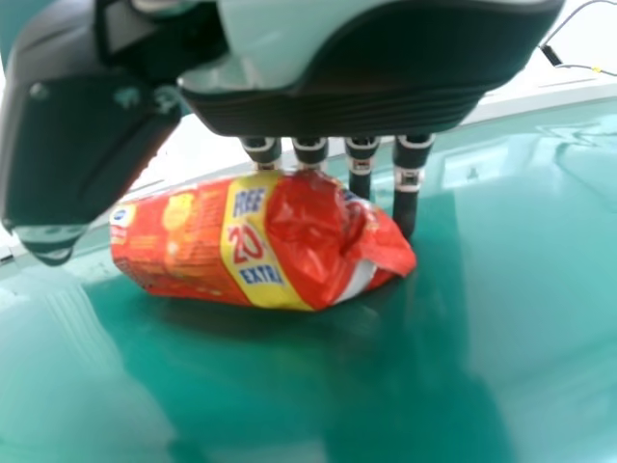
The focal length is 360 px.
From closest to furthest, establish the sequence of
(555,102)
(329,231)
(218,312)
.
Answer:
(329,231), (218,312), (555,102)

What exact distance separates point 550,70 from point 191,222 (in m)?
0.492

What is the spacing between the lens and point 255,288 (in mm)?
121

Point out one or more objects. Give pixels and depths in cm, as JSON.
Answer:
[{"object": "packet", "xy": [207, 247], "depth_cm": 11.8}]

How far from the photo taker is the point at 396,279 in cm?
14.4

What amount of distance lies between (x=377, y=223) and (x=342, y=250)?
2.5 cm

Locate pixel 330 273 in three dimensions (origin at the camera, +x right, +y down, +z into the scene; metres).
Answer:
(0.000, 0.013, 0.109)

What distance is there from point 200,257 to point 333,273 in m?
0.047

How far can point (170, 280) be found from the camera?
0.140 m

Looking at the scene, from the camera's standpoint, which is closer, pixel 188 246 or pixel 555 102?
pixel 188 246

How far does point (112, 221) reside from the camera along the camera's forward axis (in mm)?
160

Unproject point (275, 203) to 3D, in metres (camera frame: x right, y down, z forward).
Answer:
(-0.015, -0.008, 0.102)

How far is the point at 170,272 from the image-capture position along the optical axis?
13.2 cm

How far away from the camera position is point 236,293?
0.126 meters

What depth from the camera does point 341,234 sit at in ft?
0.346

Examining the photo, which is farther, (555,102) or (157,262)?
(555,102)

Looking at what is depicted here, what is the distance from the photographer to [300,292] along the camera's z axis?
113 millimetres

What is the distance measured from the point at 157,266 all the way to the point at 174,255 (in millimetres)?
14
